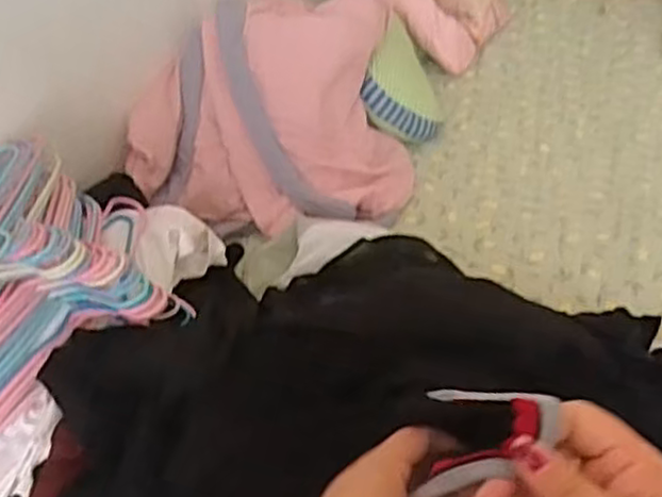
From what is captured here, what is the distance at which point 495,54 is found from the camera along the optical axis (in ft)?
5.31

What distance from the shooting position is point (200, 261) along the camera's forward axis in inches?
41.77

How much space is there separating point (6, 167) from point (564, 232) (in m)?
0.83

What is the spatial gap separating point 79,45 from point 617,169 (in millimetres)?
912

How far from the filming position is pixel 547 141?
1.38 meters

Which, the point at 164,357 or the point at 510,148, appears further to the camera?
the point at 510,148

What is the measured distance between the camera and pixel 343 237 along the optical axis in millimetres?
1061

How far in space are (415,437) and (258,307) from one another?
52.8cm

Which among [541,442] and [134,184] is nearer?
[541,442]

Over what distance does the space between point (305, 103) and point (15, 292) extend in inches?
22.46

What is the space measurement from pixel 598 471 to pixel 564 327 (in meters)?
0.42

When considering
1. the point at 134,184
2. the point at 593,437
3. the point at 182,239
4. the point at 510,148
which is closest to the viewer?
the point at 593,437

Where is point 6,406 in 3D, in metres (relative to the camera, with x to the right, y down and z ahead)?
(-0.369, 0.179, 0.844)

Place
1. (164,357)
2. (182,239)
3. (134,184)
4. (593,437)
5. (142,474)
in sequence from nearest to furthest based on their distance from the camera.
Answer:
(593,437)
(142,474)
(164,357)
(182,239)
(134,184)

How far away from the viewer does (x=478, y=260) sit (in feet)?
3.81

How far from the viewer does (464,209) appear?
1.26 metres

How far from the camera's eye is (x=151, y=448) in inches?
28.38

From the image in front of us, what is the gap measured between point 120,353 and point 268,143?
50.1cm

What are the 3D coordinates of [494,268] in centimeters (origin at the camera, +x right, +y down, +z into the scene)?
(24.8, 3.1, 114.4)

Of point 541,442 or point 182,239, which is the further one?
point 182,239

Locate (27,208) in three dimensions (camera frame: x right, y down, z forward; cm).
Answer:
(-38.0, -5.0, 93.1)

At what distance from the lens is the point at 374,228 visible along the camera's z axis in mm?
1110

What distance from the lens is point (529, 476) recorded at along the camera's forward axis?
33.7cm
